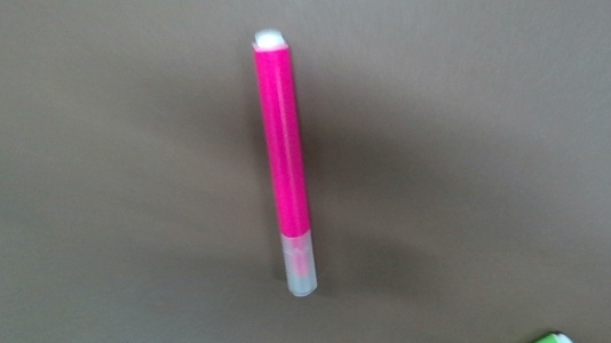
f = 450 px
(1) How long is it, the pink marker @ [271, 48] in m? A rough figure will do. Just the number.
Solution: 0.14
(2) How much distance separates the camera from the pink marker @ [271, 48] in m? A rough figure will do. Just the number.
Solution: 0.19
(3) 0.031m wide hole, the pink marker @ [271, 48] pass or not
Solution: Yes
